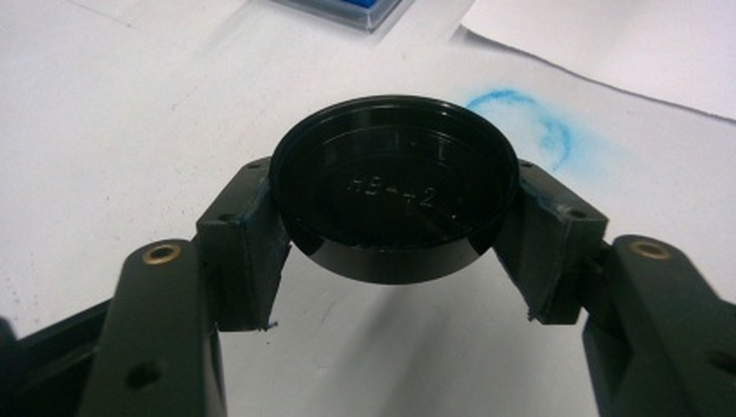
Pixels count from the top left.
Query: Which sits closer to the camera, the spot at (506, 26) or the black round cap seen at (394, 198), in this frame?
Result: the black round cap seen at (394, 198)
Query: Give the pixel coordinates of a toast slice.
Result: not in the image
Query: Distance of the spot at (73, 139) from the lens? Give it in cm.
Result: 19.4 centimetres
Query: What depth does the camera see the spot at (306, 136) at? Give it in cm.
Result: 10.5 centimetres
